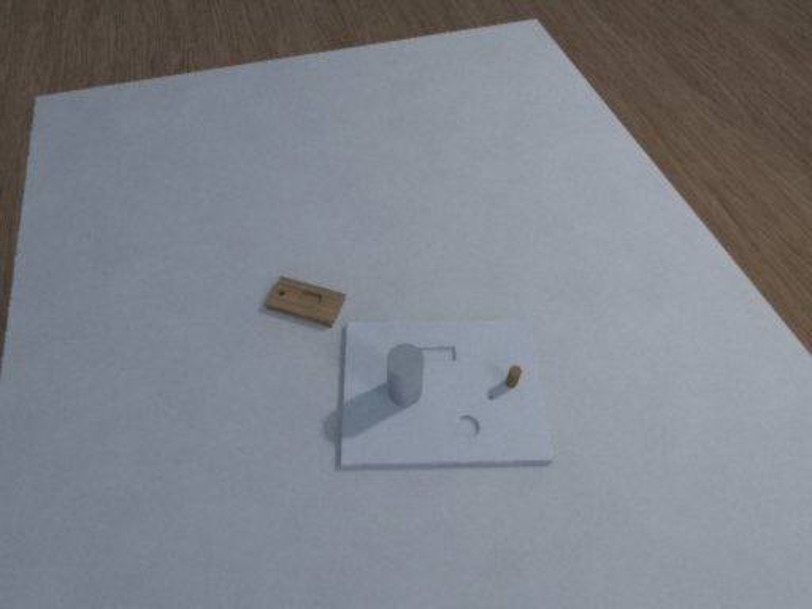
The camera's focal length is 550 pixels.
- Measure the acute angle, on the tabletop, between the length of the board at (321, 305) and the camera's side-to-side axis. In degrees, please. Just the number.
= 18
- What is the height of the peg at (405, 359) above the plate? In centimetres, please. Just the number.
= 7
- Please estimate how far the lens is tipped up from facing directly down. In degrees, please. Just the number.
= 35
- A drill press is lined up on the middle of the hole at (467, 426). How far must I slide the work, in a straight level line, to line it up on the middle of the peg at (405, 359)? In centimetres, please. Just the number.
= 8
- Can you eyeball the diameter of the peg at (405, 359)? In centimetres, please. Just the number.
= 4
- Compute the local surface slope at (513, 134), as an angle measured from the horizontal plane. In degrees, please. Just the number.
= 0
